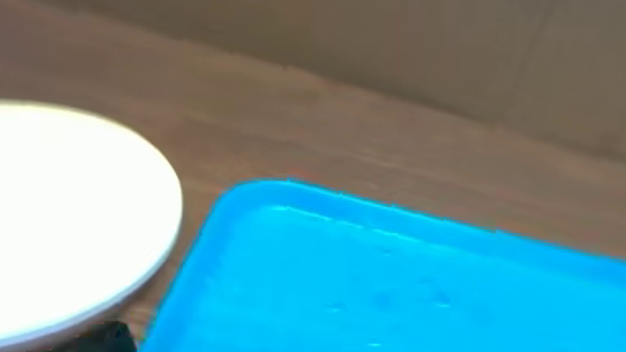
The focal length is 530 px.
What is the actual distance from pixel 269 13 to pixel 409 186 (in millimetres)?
273

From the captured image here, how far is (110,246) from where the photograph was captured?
321mm

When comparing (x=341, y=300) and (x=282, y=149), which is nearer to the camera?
(x=341, y=300)

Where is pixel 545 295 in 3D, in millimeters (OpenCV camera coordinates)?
(167, 87, 362)

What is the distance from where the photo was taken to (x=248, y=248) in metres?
0.350

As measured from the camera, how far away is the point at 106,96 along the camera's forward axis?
0.472 metres

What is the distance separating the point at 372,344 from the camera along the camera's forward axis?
0.301m

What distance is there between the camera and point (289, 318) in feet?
1.009

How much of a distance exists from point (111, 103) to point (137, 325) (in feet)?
0.782

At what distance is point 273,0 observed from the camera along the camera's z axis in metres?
0.589

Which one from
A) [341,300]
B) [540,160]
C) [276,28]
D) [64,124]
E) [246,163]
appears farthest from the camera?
[276,28]

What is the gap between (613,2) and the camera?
50.5 centimetres

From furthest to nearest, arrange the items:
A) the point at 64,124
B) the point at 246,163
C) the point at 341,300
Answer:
the point at 246,163, the point at 64,124, the point at 341,300

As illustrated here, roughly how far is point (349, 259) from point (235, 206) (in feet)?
0.281

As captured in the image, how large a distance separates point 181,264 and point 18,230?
0.306 ft

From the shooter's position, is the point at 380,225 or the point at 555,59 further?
the point at 555,59

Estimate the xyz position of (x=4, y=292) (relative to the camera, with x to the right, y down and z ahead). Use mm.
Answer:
(-150, 57, 286)

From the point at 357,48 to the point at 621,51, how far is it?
292mm

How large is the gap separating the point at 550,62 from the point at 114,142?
44.5cm

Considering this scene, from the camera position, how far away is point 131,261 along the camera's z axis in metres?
0.307

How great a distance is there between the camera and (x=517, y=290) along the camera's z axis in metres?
0.361

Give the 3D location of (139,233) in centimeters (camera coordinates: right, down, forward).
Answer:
(-9.9, 3.3, 32.7)

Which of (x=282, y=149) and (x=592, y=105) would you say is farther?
(x=592, y=105)
